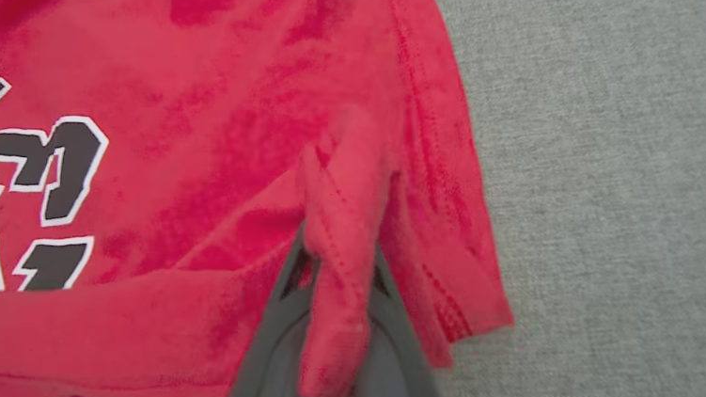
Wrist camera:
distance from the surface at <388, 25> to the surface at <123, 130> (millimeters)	109
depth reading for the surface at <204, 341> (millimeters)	127
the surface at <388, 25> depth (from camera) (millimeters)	169
